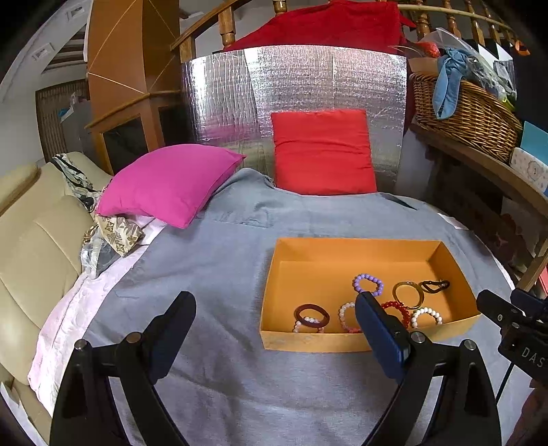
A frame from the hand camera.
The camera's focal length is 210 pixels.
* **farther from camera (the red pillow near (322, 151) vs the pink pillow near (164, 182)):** the red pillow
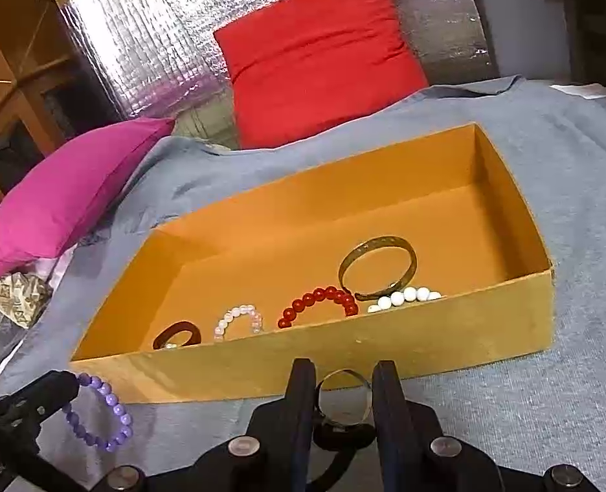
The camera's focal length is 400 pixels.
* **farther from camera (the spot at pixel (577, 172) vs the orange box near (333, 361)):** the spot at pixel (577, 172)
